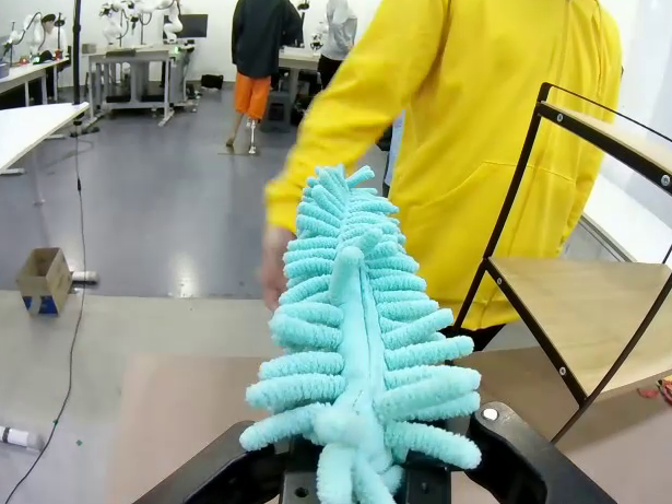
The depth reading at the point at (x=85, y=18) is 3.76 m.
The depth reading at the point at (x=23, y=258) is 1.81 m.
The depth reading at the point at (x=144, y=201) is 2.51 m.
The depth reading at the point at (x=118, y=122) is 3.91 m.
